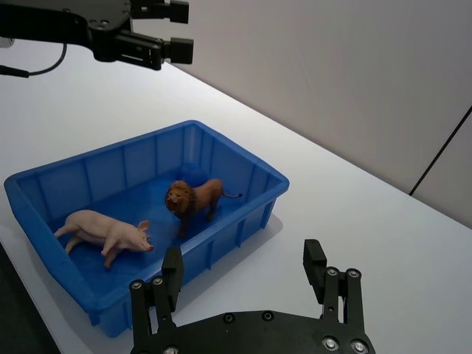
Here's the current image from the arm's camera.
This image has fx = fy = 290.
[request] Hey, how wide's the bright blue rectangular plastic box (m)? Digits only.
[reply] 0.180
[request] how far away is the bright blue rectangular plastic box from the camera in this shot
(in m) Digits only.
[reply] 0.377
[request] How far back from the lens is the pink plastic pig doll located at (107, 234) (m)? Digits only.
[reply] 0.290
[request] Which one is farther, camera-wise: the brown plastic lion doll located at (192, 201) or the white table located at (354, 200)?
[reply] white table
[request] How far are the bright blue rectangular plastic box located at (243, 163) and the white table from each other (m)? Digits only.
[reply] 0.198
